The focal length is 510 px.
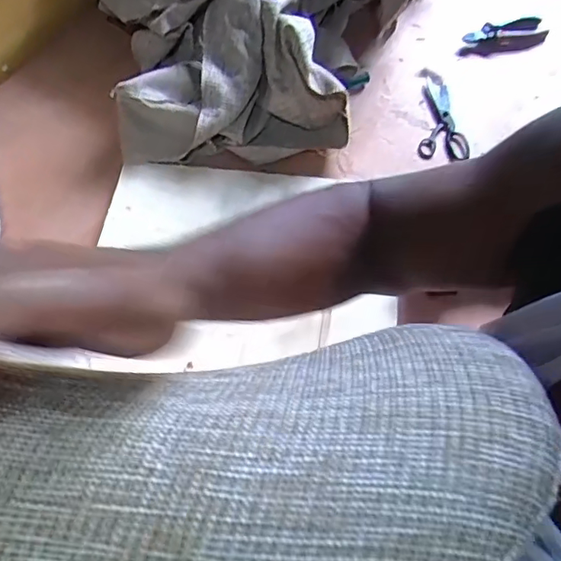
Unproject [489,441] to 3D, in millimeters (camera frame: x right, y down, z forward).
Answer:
(78, 60, 191)

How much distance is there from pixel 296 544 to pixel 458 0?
1117 millimetres

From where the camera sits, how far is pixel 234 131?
85.7 centimetres

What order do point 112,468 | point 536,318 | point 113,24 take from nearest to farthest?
1. point 112,468
2. point 536,318
3. point 113,24

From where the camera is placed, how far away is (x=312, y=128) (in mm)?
890

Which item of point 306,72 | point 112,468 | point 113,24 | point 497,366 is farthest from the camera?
point 113,24

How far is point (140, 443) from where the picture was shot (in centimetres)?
19.4

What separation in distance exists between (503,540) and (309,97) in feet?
2.519

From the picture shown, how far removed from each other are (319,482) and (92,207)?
781 mm

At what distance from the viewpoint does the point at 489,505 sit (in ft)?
0.595

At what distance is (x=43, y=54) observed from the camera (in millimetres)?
998

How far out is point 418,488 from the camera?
18.1 cm

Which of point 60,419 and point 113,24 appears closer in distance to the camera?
point 60,419

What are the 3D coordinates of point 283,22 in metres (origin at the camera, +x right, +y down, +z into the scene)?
(0.004, -0.406, 0.809)

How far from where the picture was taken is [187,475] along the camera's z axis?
185mm

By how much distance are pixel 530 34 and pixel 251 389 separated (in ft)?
3.269

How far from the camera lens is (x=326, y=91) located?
2.664 ft

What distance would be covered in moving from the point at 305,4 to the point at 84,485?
0.897m

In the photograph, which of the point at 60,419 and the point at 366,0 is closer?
the point at 60,419

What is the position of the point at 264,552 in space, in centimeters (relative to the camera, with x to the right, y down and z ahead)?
(-0.5, 9.1, 17.2)

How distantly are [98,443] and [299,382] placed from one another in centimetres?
8.6

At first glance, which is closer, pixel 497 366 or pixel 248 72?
pixel 497 366

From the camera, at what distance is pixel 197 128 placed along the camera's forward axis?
2.790ft
